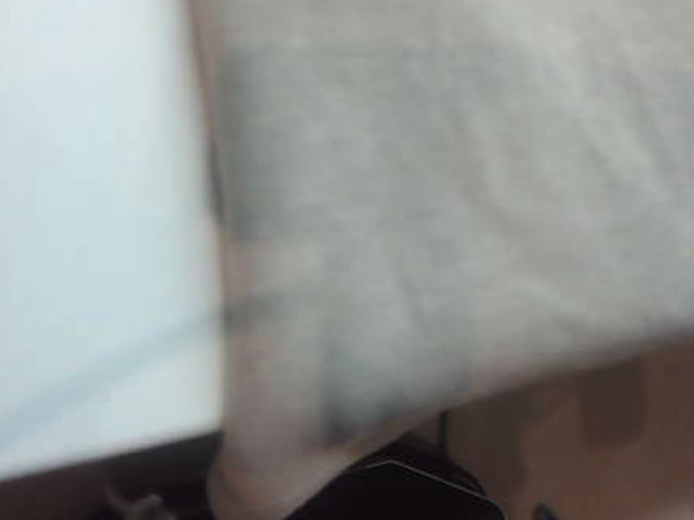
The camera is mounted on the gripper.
* **the T-shirt at pixel 264,486 distance from lens:** 11.1 centimeters
* **distance from the T-shirt at pixel 264,486 to point 15,319:** 4.1 centimeters
* **point 460,197 depth estimate:** 12.2 centimeters
* **Distance (point 35,337, point 609,466):** 104.2 centimeters
* **nearer item, point 572,488 vs point 439,125:** Point 439,125
* **point 15,319 distance from lens:** 9.8 centimeters
